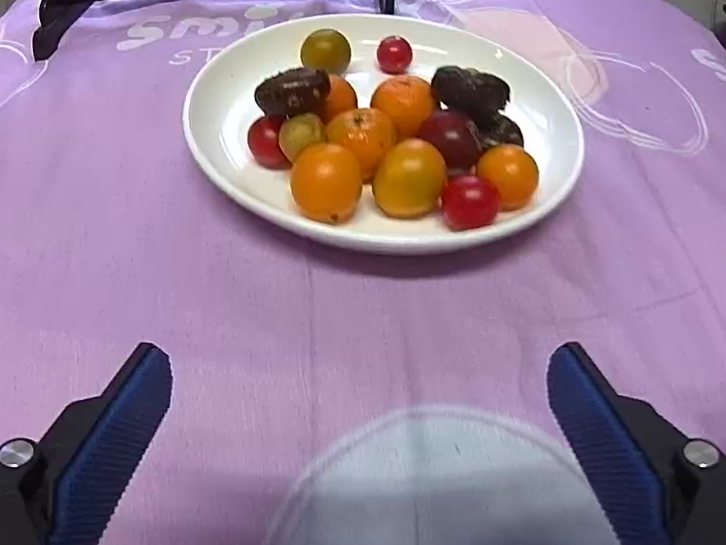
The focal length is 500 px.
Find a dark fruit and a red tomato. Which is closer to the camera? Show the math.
Dark fruit: pixel (449, 131), depth ≈ 27.6 cm
Red tomato: pixel (468, 202), depth ≈ 25.0 cm
Compare the depths: 25.0 < 27.6
Answer: red tomato
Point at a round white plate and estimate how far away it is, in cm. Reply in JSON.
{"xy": [222, 109], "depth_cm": 32.2}
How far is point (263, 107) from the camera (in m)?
0.27
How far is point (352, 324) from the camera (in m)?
0.23
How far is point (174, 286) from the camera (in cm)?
24.0
